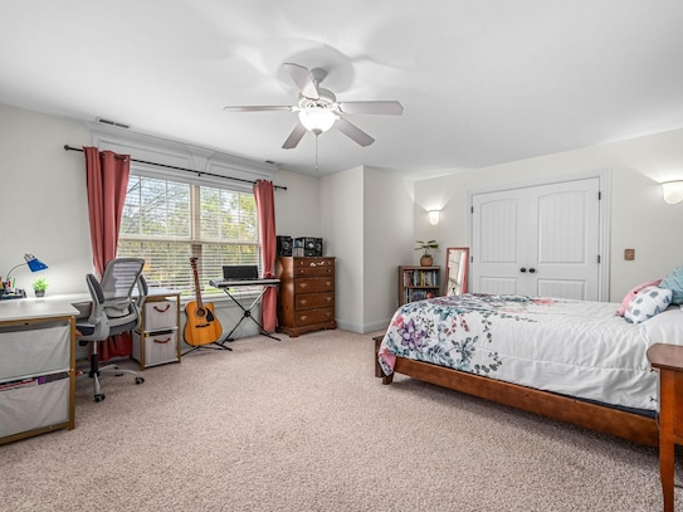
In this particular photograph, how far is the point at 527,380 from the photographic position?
2117 millimetres

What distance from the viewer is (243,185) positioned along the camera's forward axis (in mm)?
4678

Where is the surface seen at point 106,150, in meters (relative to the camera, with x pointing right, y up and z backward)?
(-2.41, 1.08, -3.56)

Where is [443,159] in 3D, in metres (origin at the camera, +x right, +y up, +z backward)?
(1.37, 1.29, -4.53)

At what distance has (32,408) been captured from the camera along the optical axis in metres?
2.07

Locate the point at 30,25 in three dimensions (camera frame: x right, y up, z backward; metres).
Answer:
(-1.77, 1.32, -2.00)

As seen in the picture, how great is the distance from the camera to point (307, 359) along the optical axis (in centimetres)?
363

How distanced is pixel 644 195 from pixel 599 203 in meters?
0.40

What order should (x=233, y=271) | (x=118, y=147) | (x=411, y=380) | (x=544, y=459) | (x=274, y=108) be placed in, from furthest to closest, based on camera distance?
(x=233, y=271), (x=118, y=147), (x=411, y=380), (x=274, y=108), (x=544, y=459)

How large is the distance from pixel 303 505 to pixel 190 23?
8.33ft

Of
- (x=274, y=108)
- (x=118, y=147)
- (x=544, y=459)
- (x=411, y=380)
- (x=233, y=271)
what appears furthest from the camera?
(x=233, y=271)

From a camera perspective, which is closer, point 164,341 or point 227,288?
point 164,341

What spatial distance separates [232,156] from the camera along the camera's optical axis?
448 centimetres

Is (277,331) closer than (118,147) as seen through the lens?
No

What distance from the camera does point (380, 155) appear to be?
4.42m

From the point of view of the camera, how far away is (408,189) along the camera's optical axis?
18.5 ft

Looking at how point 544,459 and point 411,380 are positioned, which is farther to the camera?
point 411,380

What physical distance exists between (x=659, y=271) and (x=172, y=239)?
17.6 ft

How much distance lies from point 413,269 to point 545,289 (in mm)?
1772

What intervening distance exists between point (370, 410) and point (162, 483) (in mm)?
1295

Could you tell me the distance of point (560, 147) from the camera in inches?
157

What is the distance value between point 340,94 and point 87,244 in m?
2.90

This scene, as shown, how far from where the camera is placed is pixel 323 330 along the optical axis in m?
5.07
